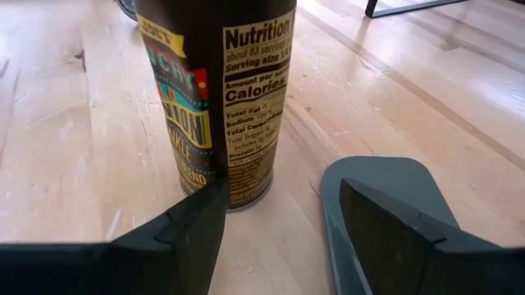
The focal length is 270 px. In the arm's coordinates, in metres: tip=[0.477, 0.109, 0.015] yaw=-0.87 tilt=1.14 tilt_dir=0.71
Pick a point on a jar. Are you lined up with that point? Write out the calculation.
Jar: at (217, 99)
Going straight down, the gripper lands at: (284, 222)
Offset right in the picture ≈ -0.024 m
Offset up in the picture ≈ 0.003 m
Picture right, in the arm's axes = (cos(yaw), sin(yaw)) = (cos(-0.87), sin(-0.87)) = (0.645, -0.764)
Picture up, in the arm's axes = (-sin(yaw), cos(yaw)) = (0.764, 0.645)
Move = offset right × picture right + offset up × picture up = -0.024 × (0.645, -0.764) + 0.003 × (0.764, 0.645) = (-0.013, 0.020) m
Goal = tip + move = (0.477, 0.109) + (-0.013, 0.020) = (0.464, 0.129) m
Distance to move = √((-0.013)² + 0.020²) = 0.024 m
Lined up (within 0.02 m)? 0.024 ≥ 0.02, so no
